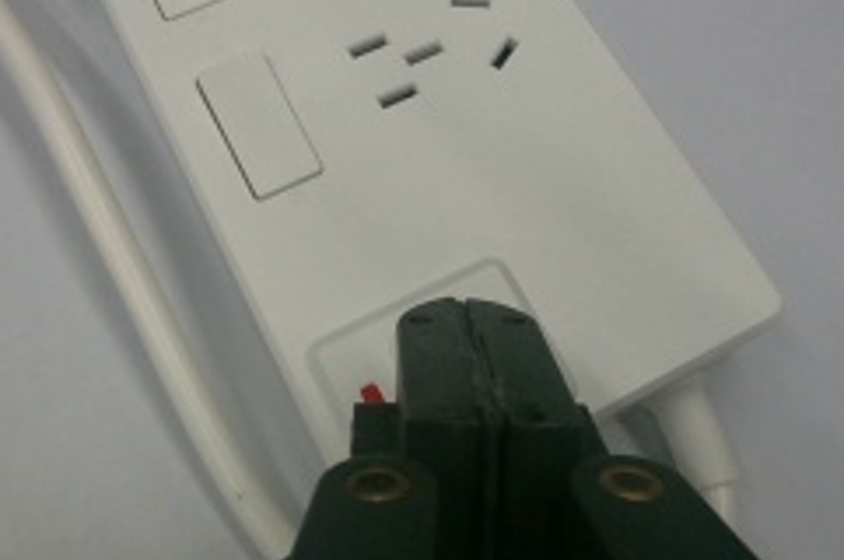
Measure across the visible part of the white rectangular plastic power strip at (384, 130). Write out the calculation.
Real size ≈ 8.0 cm
Edges: (213, 216), (589, 28)
Size in the image = √((589 − 213)² + (216 − 28)²) = 420 px
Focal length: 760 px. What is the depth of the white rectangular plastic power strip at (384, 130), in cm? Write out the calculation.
Depth = focal length × real size ÷ size in the image = 760 × 8.0 ÷ 420 = 14.5 cm
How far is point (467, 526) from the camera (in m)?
0.075
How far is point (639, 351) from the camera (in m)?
0.125
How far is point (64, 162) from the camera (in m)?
0.139
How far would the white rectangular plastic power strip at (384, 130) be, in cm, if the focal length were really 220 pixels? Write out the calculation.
Depth = focal length × real size ÷ size in the image = 220 × 8.0 ÷ 420 = 4.2 cm
